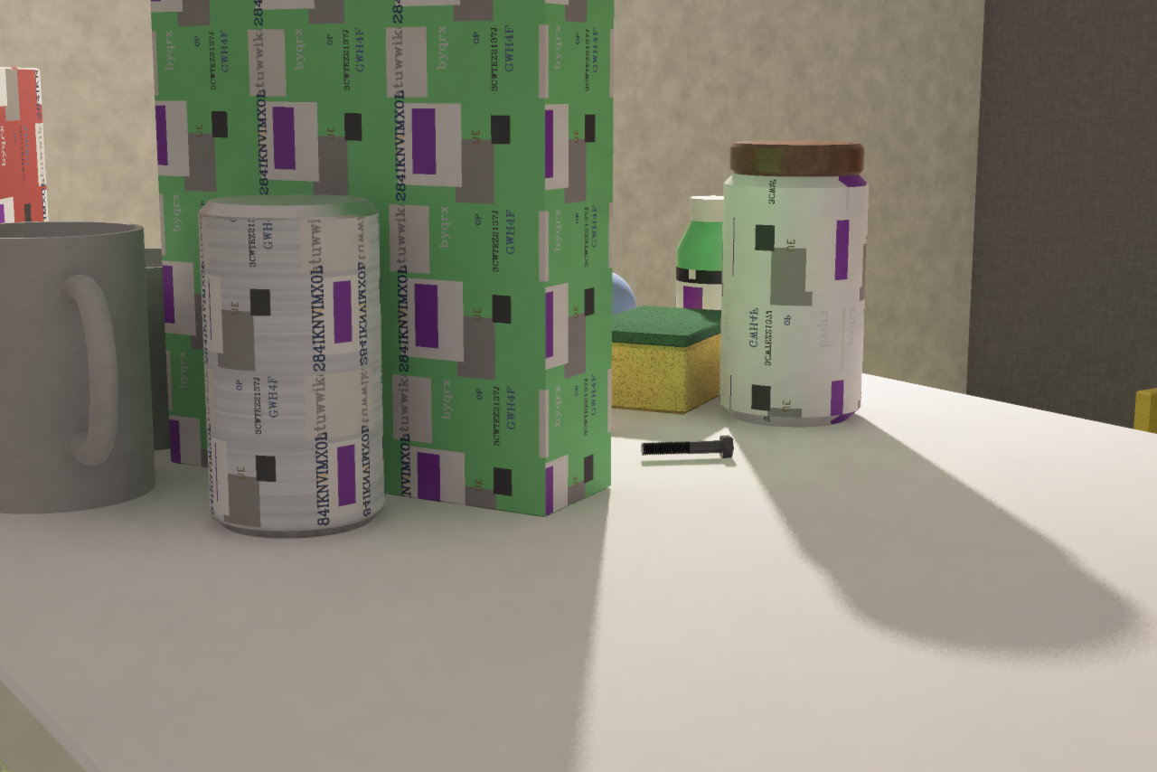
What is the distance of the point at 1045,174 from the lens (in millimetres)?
4900

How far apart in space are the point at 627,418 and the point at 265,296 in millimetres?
275

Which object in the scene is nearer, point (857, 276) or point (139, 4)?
point (857, 276)

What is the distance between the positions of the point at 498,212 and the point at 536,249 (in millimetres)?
21

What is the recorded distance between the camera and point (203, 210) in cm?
58.8

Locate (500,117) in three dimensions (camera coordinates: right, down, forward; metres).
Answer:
(-0.029, -0.100, 0.606)

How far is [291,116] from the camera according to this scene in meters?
0.652

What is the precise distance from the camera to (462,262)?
624 mm

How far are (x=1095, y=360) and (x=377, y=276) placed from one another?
4.501 m

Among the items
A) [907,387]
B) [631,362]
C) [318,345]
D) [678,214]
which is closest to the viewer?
[318,345]

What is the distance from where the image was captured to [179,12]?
670 mm

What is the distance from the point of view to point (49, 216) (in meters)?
3.607

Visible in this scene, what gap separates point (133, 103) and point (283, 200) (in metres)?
3.249

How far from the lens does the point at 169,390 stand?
0.707 metres

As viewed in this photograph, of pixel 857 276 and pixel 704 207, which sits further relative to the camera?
pixel 704 207

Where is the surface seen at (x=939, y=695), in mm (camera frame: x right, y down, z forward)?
(99, 85, 444)

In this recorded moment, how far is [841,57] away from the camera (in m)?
4.761
